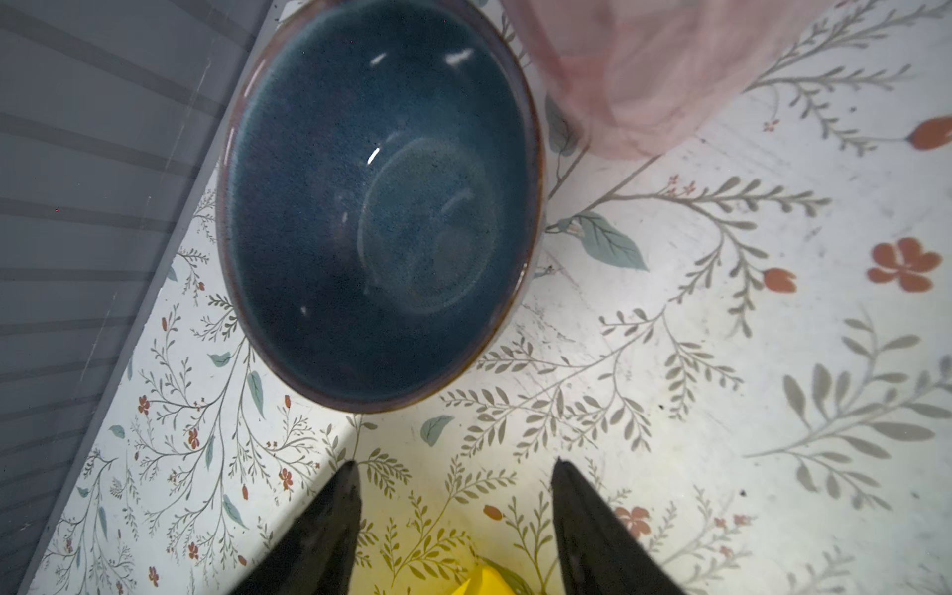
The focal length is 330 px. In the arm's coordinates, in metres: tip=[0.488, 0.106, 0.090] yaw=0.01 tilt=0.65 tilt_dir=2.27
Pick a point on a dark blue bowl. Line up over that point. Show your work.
Dark blue bowl: pixel (380, 207)
Spot straight below the gripper: (521, 403)
Offset right in the image ≈ -0.076 m
Offset up in the image ≈ 0.095 m
Image right, in the arm's axes = (cos(yaw), sin(yaw)) = (cos(0.01), sin(0.01)) = (1.000, 0.010)
Image up, in the arm's axes = (-sin(yaw), cos(yaw)) = (-0.010, 1.000)
Move = offset right × image right + offset up × image up = -0.076 × (1.000, 0.010) + 0.095 × (-0.010, 1.000) = (-0.077, 0.094) m
Goal = tip + move = (0.488, 0.106) + (-0.077, 0.094) = (0.411, 0.200) m
Distance to move = √((-0.077)² + 0.094²) = 0.122 m
Lined up already (within 0.02 m)? 0.122 ≥ 0.02, so no
